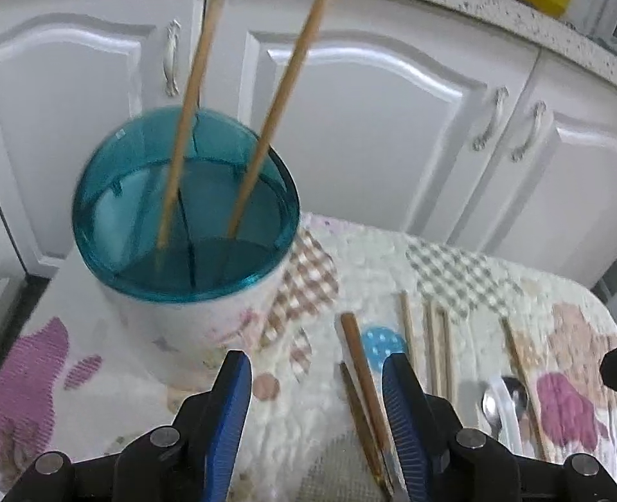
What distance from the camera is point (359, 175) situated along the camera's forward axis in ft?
1.92

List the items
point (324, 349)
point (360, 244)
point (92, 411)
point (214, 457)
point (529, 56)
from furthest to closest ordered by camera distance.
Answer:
1. point (529, 56)
2. point (360, 244)
3. point (324, 349)
4. point (92, 411)
5. point (214, 457)

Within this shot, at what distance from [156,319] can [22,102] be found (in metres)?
0.56

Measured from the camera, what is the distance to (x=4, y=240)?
0.67 meters

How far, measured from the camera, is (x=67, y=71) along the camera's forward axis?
45.1 centimetres

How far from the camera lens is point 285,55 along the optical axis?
0.46 m

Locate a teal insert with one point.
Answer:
[186,242]

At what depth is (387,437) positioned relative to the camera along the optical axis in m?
0.24

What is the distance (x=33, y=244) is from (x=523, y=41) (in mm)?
953

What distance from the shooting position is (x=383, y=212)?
633mm

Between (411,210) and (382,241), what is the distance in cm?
27.5

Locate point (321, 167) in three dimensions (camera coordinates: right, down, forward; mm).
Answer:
(19, -123, 576)

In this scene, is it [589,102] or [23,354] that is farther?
[589,102]

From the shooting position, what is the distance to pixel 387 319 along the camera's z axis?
12.37 inches

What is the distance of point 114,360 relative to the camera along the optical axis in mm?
246

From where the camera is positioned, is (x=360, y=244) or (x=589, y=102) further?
(x=589, y=102)

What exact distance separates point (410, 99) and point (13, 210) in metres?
0.75

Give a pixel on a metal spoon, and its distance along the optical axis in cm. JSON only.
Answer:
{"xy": [490, 405], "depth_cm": 26.3}

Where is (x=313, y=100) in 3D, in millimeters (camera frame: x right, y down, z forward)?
(6, -199, 500)
